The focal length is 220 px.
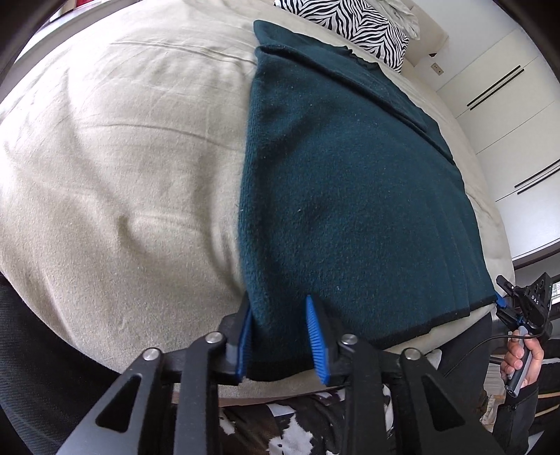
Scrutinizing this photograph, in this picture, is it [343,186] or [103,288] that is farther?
[343,186]

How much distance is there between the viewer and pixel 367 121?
207 mm

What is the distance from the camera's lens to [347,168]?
15.6 cm

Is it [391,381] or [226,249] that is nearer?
[391,381]

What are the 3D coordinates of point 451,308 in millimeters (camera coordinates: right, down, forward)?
(173, 69, 155)

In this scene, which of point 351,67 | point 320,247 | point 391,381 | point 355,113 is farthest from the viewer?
point 351,67

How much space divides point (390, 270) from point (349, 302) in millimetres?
47

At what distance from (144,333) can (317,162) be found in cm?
15.0

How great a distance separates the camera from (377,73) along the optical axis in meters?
0.346

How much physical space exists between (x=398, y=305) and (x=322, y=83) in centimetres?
24.7

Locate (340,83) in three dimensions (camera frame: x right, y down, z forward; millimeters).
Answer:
(81, -210, 224)

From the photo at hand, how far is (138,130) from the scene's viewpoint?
4.06 inches

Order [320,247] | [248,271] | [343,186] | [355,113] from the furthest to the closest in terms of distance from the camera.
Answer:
[355,113] → [343,186] → [320,247] → [248,271]

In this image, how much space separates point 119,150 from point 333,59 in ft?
1.178

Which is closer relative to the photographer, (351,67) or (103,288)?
(103,288)

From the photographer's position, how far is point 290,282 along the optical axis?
0.109 m

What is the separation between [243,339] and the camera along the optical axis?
0.077m

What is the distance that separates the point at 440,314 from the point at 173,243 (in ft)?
0.717

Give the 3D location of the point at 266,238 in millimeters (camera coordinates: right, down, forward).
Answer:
(-7, 0, 111)

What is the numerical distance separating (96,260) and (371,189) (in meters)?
0.189

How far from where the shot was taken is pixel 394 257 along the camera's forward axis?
0.145 meters

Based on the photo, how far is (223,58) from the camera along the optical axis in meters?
0.156

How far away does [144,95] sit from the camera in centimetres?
10.9
